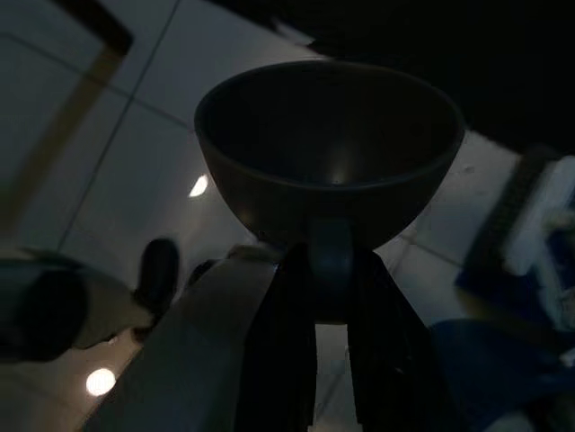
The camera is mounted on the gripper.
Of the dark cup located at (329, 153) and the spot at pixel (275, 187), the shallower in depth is the spot at pixel (275, 187).
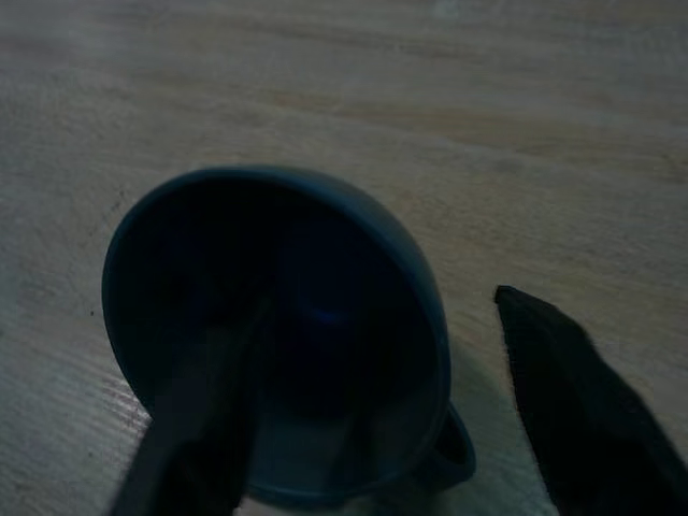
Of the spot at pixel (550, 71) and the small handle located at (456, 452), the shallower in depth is the small handle located at (456, 452).
